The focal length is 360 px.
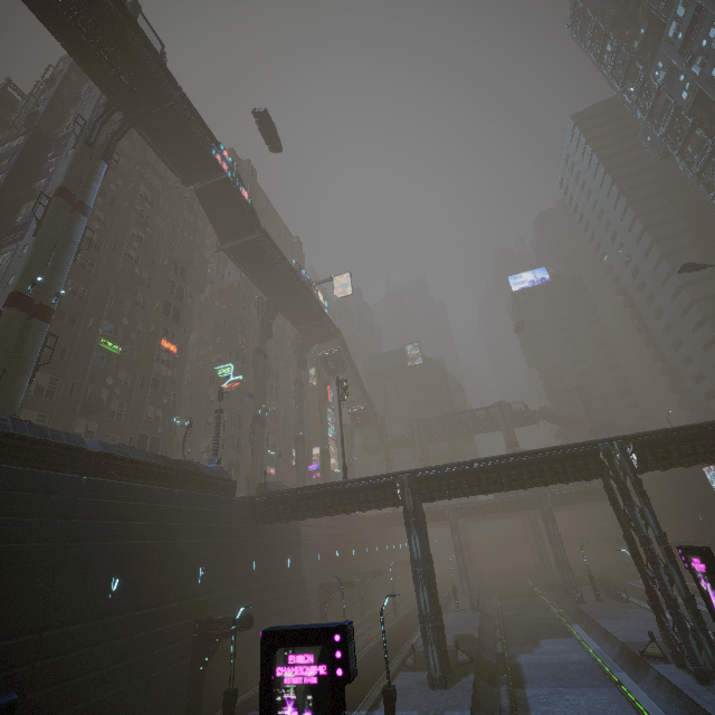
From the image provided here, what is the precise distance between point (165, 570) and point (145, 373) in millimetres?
20233

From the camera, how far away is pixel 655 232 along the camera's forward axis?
5797cm

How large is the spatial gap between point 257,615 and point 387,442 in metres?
44.7

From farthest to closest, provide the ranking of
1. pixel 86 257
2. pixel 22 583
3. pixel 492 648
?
pixel 86 257 → pixel 492 648 → pixel 22 583

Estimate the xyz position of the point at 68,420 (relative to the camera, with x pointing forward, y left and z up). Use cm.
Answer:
(2639, 2132, -466)

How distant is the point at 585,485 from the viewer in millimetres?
50969

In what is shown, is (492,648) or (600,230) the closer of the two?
(492,648)

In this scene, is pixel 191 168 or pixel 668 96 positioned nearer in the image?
pixel 191 168

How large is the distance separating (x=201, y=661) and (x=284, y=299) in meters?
36.8

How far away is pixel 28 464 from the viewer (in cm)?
1529

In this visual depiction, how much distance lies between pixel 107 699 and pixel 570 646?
32475 millimetres

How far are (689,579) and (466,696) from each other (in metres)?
43.1

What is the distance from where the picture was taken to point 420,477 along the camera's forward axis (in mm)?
25250

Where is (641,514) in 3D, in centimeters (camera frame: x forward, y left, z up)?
(2217, -1763, -973)

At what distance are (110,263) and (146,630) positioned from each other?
30.3 m

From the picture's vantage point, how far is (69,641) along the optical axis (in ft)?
48.7

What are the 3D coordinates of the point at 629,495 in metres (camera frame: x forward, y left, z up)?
(21.66, -16.48, -8.36)

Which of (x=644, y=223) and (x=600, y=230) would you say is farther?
(x=600, y=230)

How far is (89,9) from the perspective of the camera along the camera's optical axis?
24.0 m

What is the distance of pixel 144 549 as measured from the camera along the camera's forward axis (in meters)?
19.0

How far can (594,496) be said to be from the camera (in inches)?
1994

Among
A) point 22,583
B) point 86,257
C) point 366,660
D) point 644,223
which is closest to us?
point 22,583

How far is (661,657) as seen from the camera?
2120cm
